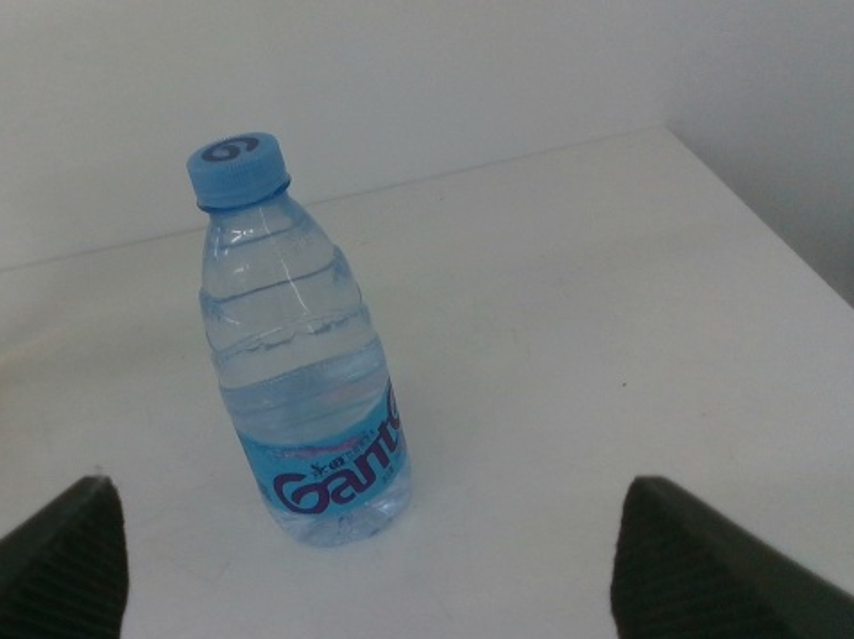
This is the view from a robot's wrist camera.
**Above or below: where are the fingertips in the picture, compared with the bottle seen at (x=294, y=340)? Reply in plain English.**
In the picture, the fingertips are below the bottle seen at (x=294, y=340).

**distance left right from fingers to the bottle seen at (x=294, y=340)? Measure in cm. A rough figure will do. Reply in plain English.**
Probably 2cm to the left.

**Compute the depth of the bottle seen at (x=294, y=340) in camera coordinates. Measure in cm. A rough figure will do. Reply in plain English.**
It's roughly 28cm from the lens.

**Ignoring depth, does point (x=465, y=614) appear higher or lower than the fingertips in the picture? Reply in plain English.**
Point (x=465, y=614) is lower in the picture.

